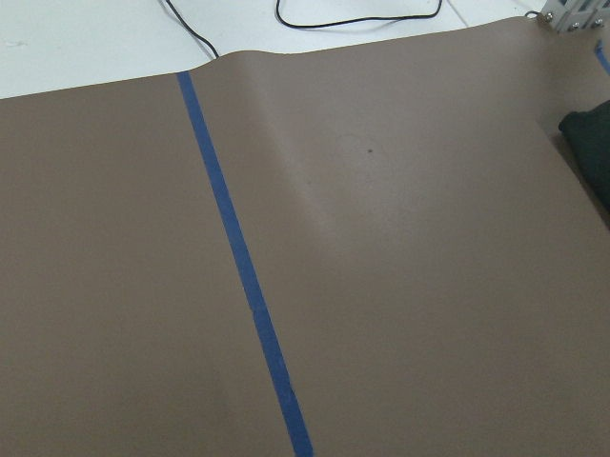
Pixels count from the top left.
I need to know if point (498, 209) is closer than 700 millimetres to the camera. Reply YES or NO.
YES
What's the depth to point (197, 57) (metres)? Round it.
0.52 metres
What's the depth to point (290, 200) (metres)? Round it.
0.32 metres
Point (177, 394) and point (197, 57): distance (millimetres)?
409 millimetres
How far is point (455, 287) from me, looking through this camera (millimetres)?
296 millimetres
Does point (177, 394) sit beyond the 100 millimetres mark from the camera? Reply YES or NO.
YES
